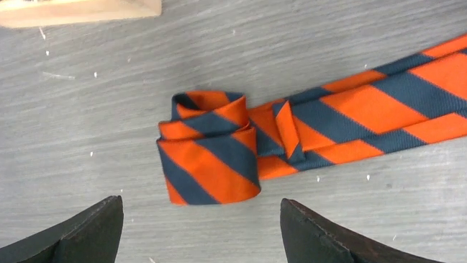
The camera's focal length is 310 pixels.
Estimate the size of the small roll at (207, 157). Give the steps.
Real size ≈ 8.5 cm
Edges: (203, 91), (211, 204)
Apparent size = sqrt((211 - 203)^2 + (204 - 91)^2) = 113 px
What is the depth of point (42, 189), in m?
0.324
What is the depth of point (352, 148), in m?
0.217
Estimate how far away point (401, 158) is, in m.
0.216
